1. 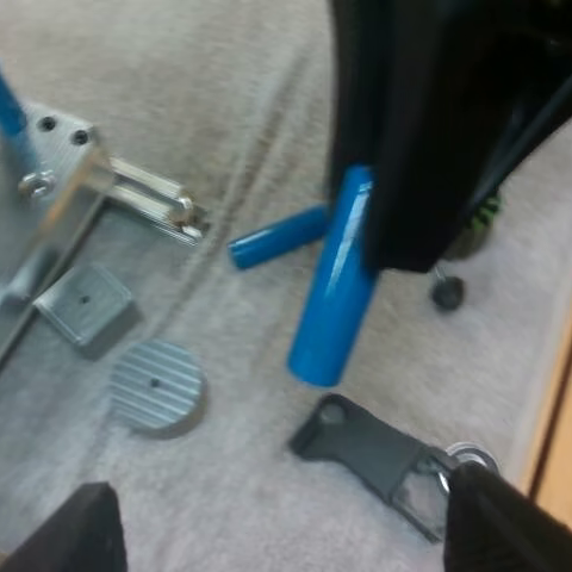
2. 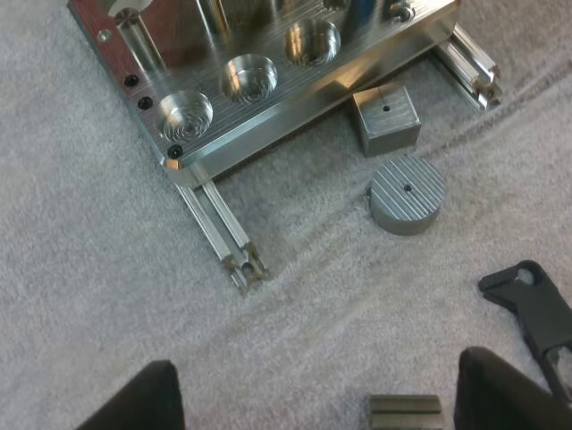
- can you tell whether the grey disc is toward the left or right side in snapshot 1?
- Left.
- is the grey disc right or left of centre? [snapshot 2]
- Right.
